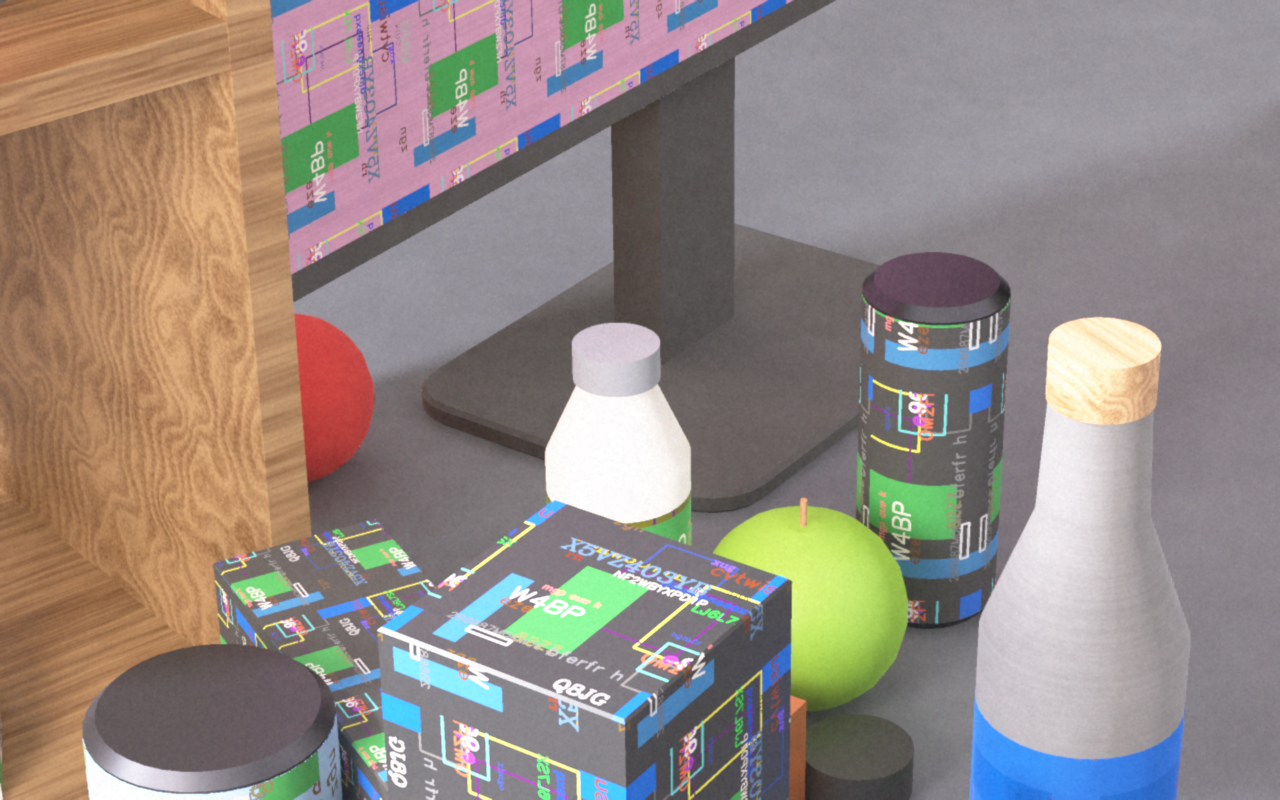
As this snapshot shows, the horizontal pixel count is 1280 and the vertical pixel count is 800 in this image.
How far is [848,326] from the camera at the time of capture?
1284 mm

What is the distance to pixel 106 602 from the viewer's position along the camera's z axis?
1084 mm

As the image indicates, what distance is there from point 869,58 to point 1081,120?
136mm

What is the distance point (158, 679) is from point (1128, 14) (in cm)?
92.2

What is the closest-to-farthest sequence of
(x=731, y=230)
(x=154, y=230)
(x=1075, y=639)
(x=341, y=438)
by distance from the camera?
1. (x=1075, y=639)
2. (x=154, y=230)
3. (x=341, y=438)
4. (x=731, y=230)

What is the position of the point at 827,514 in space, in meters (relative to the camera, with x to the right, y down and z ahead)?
(0.066, 0.040, 1.032)

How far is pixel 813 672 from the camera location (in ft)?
3.307

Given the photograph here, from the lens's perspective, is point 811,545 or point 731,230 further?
point 731,230

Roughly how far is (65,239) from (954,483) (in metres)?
0.329

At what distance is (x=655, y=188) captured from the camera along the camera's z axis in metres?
1.217

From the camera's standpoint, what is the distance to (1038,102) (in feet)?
5.012

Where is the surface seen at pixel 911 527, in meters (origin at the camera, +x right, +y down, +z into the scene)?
(0.099, 0.046, 1.065)

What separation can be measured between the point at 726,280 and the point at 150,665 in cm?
46.3

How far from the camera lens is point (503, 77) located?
1.086 m

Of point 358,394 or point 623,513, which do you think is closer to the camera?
point 623,513

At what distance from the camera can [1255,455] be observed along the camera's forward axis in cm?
120.0

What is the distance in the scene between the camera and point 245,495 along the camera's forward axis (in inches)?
38.73
